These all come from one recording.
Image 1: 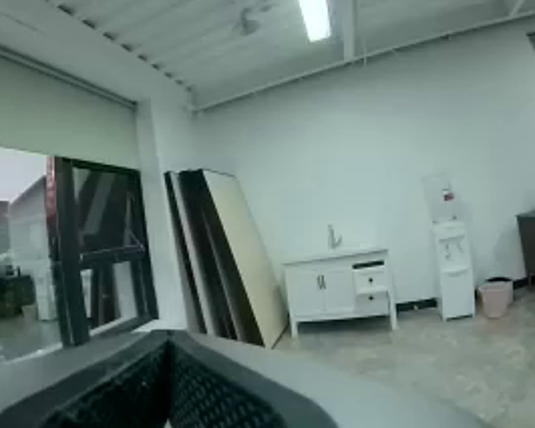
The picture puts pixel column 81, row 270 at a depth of 2.04 m.
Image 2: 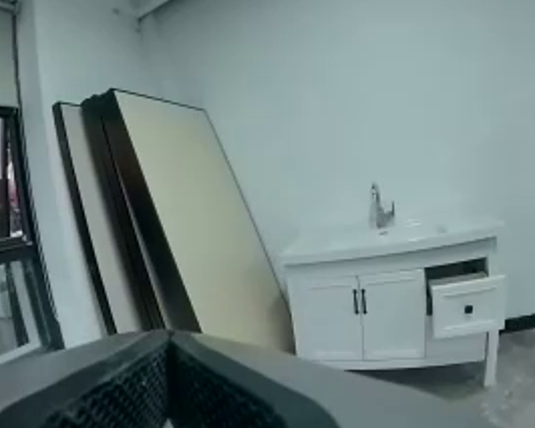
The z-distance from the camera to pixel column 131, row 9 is 1.98 m.
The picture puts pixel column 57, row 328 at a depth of 1.46 m.
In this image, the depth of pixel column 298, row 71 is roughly 1.92 m.
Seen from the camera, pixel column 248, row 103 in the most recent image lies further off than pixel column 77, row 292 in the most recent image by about 0.71 m.
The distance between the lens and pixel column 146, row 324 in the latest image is 1.45 m.
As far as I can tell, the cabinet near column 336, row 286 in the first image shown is 3.05 m from the camera.
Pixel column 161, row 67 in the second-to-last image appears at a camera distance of 2.88 m.
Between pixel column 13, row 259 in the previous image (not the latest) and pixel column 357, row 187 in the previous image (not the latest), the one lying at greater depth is pixel column 357, row 187 in the previous image (not the latest).
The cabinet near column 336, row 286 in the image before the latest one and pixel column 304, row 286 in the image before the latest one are 0.31 m apart.
